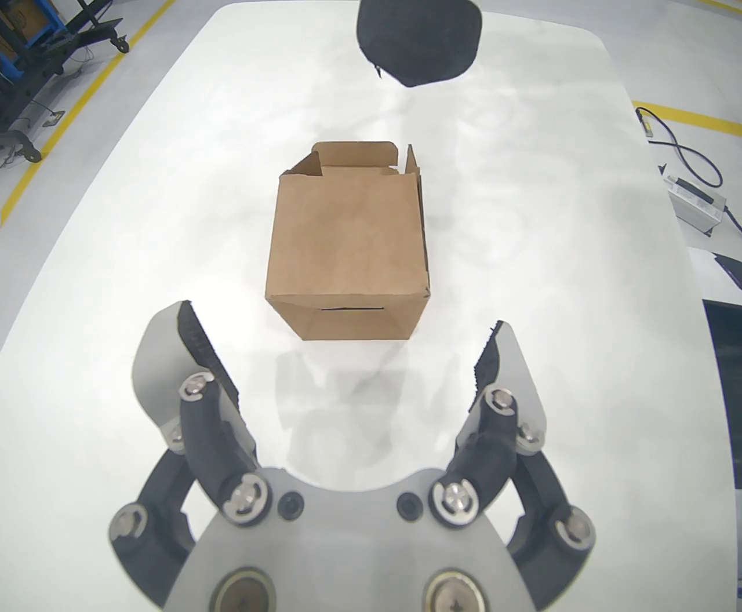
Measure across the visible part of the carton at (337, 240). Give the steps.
Physical size ≈ 8.0 cm
Opposite edges: (271, 240), (425, 240)
Size in pixels = 425 - 271 = 154 px
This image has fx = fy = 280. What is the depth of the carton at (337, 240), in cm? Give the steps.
Distance = focal length · physical size / size in pixels = 280 · 8.0 / 154 = 14.5 cm
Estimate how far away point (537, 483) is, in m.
0.069
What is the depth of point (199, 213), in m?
0.257
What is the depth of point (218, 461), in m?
0.061
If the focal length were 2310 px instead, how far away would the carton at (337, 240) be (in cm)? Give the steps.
Distance = focal length · physical size / size in pixels = 2310 · 8.0 / 154 = 120.0 cm
